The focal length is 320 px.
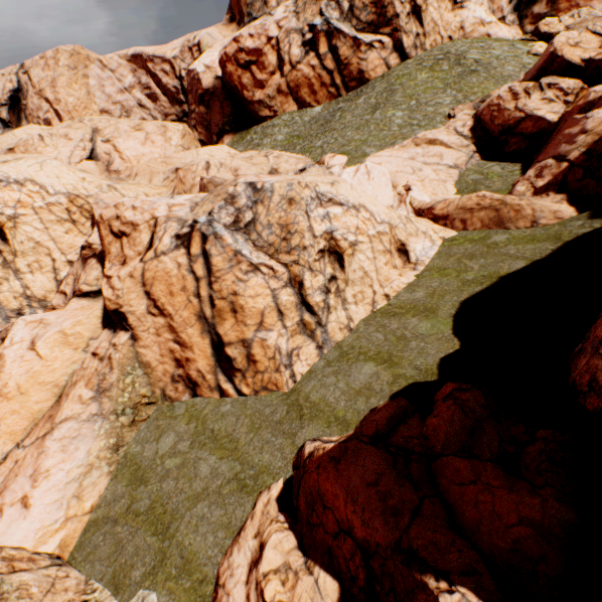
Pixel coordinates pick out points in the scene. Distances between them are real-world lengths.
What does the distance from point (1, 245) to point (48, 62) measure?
68.6m

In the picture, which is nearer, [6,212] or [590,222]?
[590,222]

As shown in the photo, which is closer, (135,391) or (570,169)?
(135,391)

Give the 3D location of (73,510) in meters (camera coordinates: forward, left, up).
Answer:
(11.93, 8.46, -7.85)

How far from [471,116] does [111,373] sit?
103ft

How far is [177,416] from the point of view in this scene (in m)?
14.7

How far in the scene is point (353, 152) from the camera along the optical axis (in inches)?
1204

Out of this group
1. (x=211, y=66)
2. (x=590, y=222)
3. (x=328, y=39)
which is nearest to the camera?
(x=590, y=222)

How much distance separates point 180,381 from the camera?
1530cm

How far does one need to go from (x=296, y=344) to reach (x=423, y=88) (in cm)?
3700

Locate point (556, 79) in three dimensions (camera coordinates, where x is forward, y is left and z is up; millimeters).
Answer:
(22728, -17882, 15500)

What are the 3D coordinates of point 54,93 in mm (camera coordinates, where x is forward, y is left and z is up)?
(66865, 49643, 41865)

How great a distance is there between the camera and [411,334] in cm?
1317

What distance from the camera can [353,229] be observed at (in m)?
14.9

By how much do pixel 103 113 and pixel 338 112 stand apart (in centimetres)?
5548

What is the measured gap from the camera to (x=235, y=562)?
8597 mm

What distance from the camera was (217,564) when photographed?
29.5 ft

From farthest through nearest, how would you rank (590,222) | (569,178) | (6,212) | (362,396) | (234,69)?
(234,69), (6,212), (569,178), (590,222), (362,396)

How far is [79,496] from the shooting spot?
12240 millimetres

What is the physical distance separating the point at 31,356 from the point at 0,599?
405 inches

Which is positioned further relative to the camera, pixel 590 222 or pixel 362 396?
pixel 590 222

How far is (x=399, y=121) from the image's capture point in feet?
106

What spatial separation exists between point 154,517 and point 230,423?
3.93m
